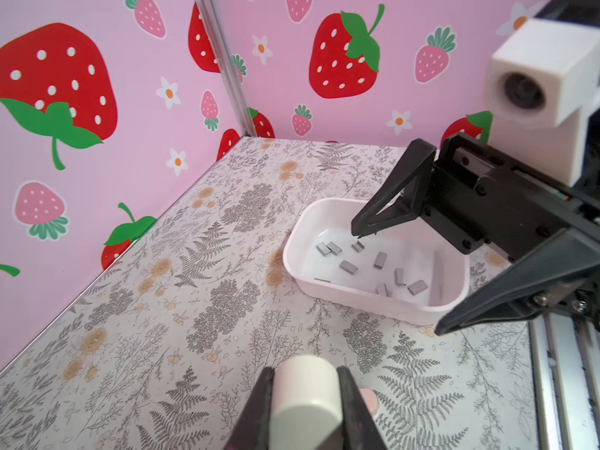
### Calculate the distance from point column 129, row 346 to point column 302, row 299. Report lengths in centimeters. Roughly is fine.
28 centimetres

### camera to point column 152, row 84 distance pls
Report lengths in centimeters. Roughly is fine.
59 centimetres

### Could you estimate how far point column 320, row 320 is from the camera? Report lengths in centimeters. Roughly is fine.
36 centimetres

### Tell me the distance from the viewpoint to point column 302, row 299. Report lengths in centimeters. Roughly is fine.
39 centimetres

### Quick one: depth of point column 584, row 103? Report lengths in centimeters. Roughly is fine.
10 centimetres

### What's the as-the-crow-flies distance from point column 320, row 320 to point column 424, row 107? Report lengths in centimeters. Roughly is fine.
52 centimetres

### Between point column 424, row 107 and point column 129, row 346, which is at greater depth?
Point column 424, row 107

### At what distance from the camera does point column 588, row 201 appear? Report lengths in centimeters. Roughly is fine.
13 centimetres

